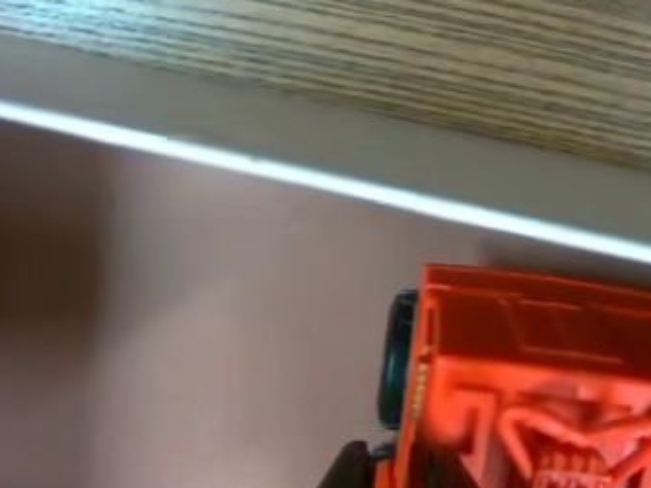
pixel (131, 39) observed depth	15.8cm
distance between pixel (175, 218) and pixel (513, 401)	10.2cm
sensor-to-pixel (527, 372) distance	9.5cm
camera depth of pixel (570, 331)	10.7cm
